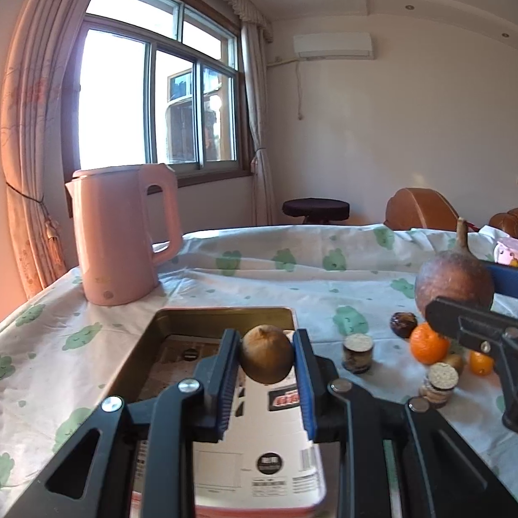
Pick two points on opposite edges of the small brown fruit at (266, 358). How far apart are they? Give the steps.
Actual size ≈ 2.7 cm
Endpoints: (266, 324), (266, 385)
Size in pixels = 385 - 324 = 61 px
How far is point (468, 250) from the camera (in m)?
0.11
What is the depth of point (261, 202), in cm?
238.4
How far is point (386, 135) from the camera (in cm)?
203.2
